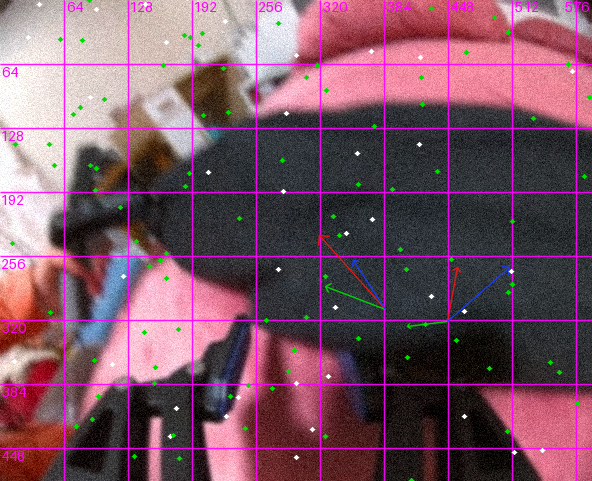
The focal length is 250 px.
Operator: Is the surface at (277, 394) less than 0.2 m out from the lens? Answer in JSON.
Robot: {"answer": true}
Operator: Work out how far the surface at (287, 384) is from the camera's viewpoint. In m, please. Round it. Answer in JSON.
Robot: {"answer_m": 0.11}
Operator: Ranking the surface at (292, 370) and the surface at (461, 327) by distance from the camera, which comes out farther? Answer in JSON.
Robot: {"answer": "surface at (292, 370)"}
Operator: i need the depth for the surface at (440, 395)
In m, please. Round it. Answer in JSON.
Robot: {"answer_m": 0.06}
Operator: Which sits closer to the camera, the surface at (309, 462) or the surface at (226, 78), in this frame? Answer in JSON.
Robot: {"answer": "surface at (309, 462)"}
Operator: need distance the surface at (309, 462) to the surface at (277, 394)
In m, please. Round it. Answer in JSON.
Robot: {"answer_m": 0.04}
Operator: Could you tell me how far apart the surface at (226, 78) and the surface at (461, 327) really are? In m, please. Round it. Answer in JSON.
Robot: {"answer_m": 2.17}
